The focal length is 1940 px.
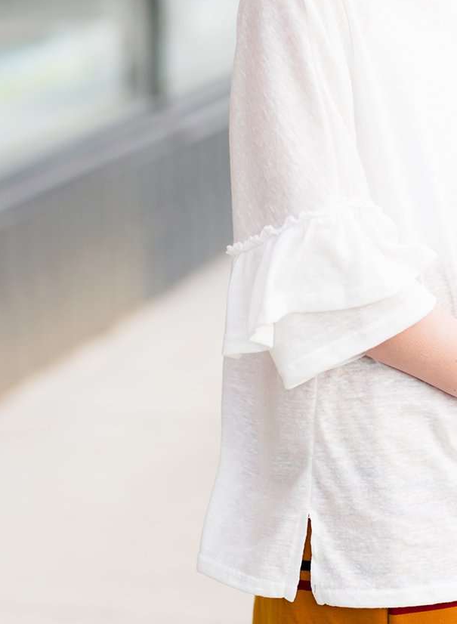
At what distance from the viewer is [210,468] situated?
4.38 metres

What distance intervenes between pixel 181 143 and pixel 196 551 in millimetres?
2155

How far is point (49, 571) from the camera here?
151 inches

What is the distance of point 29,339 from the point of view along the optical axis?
4955mm

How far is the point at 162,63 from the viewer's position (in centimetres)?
603

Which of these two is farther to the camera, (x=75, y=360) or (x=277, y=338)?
(x=75, y=360)

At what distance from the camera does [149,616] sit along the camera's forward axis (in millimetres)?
3629

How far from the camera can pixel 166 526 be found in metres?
4.04

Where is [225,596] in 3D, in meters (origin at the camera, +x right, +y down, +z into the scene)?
(-0.01, 0.54, 3.72)

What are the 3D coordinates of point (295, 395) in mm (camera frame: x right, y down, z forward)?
(65, 81, 1895)

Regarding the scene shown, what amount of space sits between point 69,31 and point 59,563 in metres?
2.42

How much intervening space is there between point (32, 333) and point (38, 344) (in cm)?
5

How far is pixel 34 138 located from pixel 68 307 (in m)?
0.51

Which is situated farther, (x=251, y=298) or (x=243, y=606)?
(x=243, y=606)

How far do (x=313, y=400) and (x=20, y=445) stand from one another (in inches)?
106

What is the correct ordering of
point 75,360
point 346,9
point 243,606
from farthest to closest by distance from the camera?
1. point 75,360
2. point 243,606
3. point 346,9

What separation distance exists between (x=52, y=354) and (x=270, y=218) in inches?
129

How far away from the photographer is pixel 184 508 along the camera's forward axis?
4135 millimetres

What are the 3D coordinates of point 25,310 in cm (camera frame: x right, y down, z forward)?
(-51, -1, 492)

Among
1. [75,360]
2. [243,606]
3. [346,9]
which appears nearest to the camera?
[346,9]

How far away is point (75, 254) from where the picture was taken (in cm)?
517

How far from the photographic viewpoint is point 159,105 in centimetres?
595
